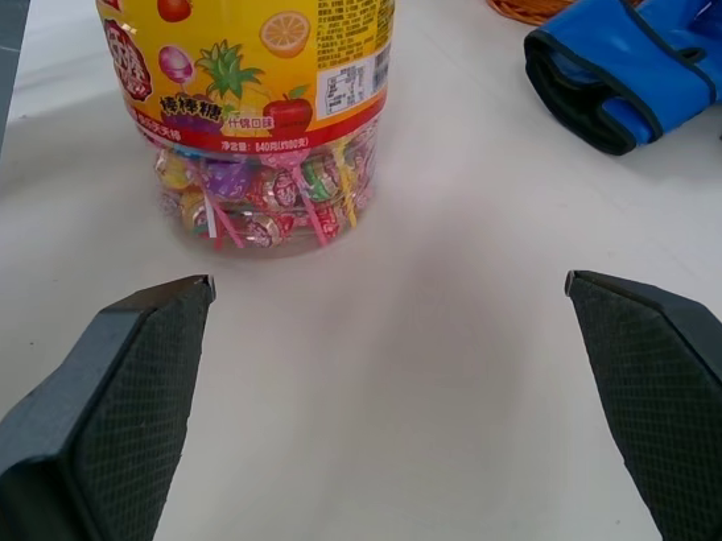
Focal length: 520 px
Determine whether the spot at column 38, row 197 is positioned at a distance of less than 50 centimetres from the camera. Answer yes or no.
Yes.
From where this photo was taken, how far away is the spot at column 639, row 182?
35 centimetres.
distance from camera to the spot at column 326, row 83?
21 centimetres.
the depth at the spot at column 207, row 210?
26 centimetres.
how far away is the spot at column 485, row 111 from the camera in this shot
40 centimetres.
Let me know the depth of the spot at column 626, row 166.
36 centimetres.
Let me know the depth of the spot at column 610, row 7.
38 centimetres.
